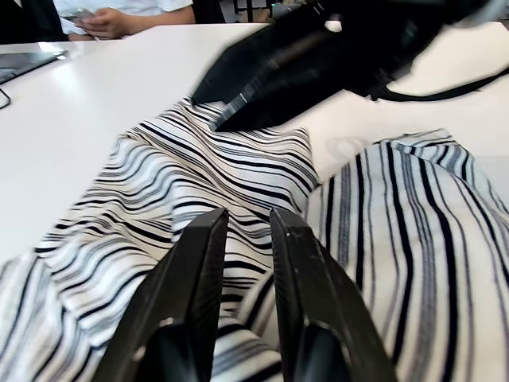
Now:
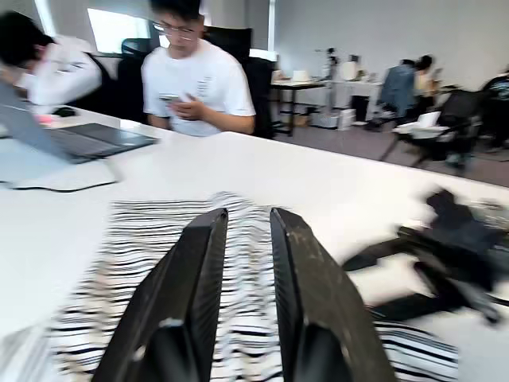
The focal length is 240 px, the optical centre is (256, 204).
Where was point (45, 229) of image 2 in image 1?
out of view
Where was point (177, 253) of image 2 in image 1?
on the gripper
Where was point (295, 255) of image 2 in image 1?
on the gripper
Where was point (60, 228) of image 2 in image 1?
out of view
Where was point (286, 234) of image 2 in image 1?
on the gripper
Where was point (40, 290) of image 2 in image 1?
out of view
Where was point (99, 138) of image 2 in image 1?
out of view
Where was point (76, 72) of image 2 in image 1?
out of view
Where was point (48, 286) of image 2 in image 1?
out of view
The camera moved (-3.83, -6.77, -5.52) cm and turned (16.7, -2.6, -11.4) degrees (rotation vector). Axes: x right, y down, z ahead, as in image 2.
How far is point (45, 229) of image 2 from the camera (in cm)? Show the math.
In image 1: out of view, so can't triangulate
Depth ≈ 34.6 cm
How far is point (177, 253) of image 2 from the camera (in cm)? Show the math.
In image 1: it moves with the camera, so can't triangulate
Depth ≈ 6.7 cm
